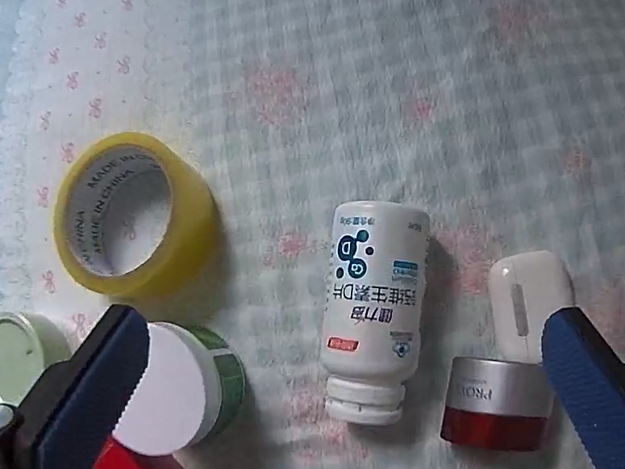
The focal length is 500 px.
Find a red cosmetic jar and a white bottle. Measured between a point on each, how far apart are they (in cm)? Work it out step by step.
Red cosmetic jar: at (493, 402), depth ≈ 19.7 cm
White bottle: at (373, 310), depth ≈ 21.9 cm
Offset across the image ≈ 6.7 cm
Depth offset = 21.9 - 19.7 = 2.2 cm
Total distance = sqrt(offset across the image^2 + depth offset^2) = sqrt(6.7^2 + 2.2^2) = 7.1 cm
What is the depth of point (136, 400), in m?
0.212
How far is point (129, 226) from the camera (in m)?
0.297
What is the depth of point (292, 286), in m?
0.270
